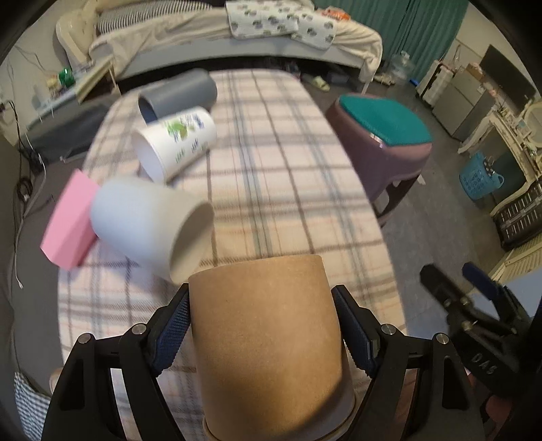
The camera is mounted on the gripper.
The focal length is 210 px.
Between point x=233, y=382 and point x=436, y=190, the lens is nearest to point x=233, y=382.
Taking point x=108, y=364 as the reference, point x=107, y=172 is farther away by 16.5 cm.
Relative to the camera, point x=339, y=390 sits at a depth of 7.1 cm.
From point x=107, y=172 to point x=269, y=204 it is 22.7 cm.
